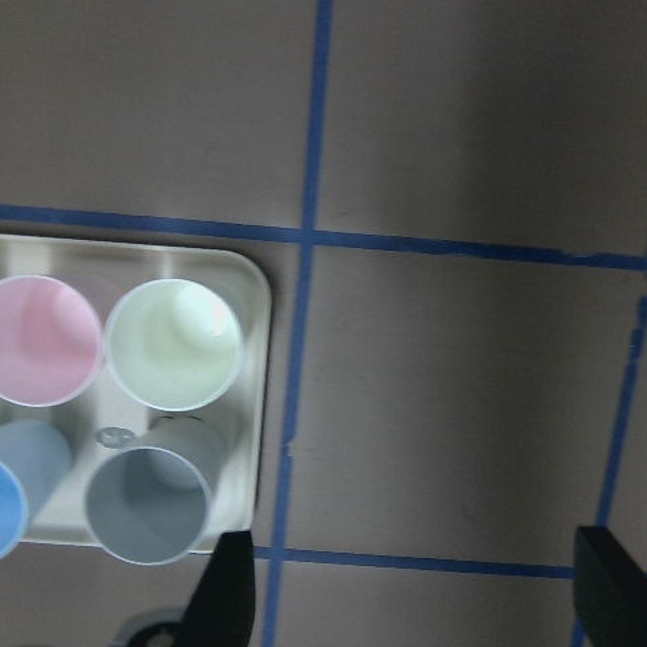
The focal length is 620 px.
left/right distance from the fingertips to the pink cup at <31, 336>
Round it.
Left by 22 cm
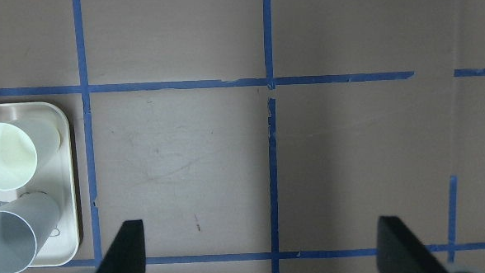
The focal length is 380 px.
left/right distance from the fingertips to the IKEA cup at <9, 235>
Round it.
Left by 28 cm
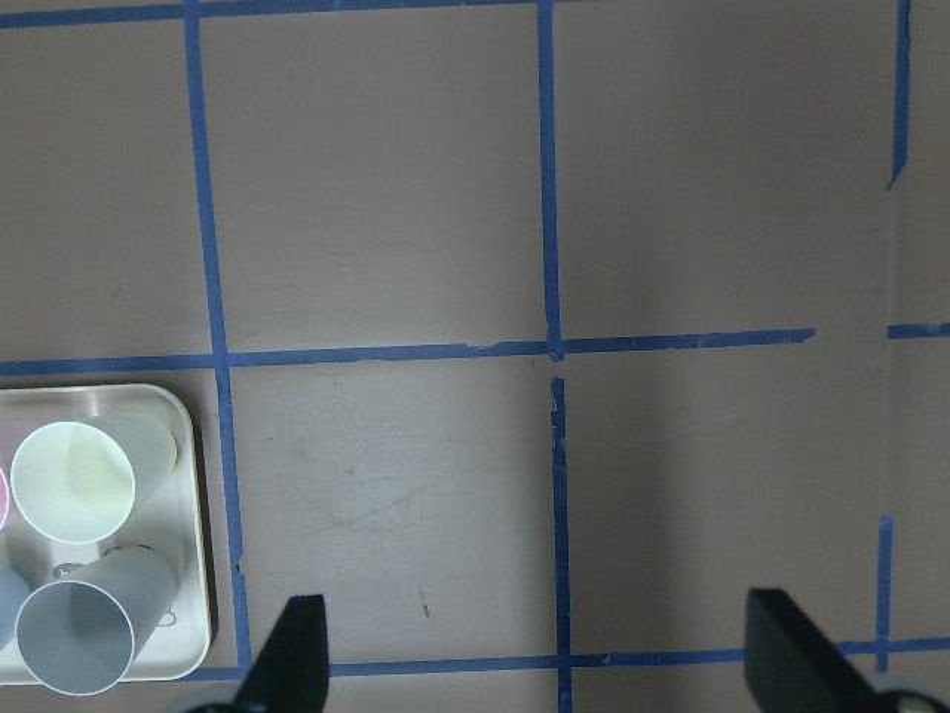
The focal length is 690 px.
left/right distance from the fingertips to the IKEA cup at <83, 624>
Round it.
Left by 28 cm
